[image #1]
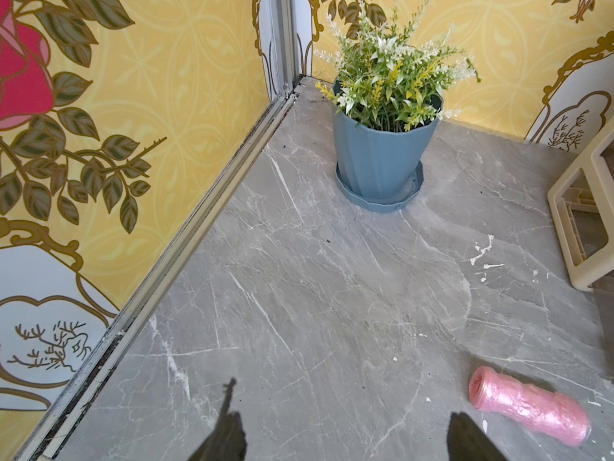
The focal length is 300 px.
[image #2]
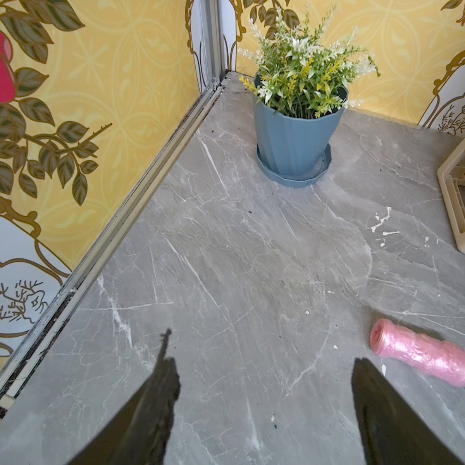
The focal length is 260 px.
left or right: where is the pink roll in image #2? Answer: right
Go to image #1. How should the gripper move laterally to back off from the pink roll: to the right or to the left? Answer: left
